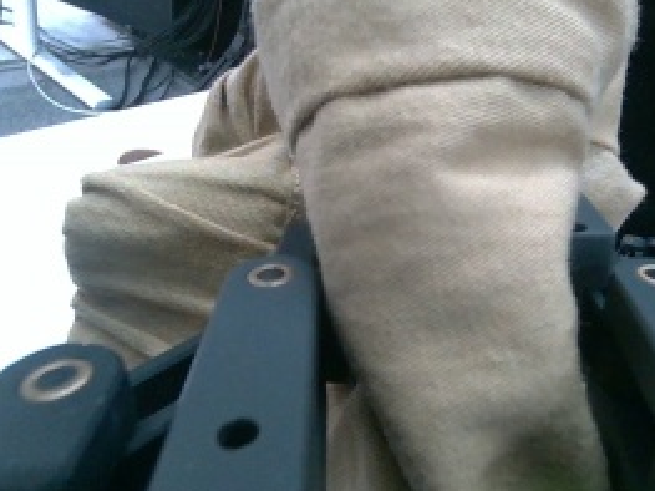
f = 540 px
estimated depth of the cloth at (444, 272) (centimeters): 7.0
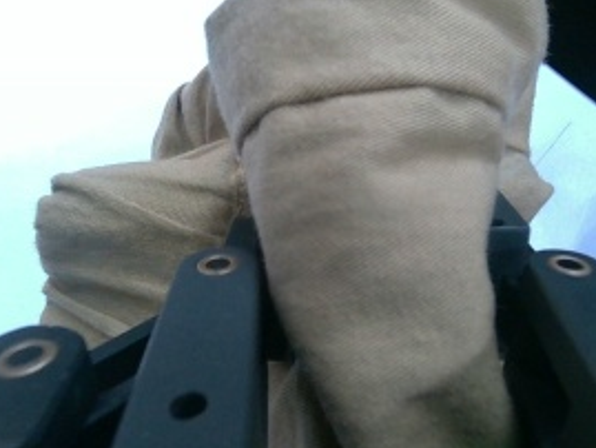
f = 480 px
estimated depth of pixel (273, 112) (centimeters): 7.8
